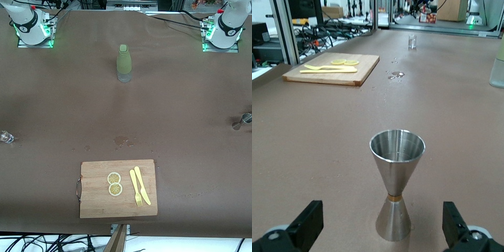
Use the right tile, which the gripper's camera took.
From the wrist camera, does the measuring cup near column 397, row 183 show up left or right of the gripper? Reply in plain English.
My answer: right.

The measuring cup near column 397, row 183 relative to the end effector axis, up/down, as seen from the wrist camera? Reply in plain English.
Jog 1.2cm up.

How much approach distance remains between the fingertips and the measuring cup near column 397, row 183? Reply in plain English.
Roughly 1.8cm.

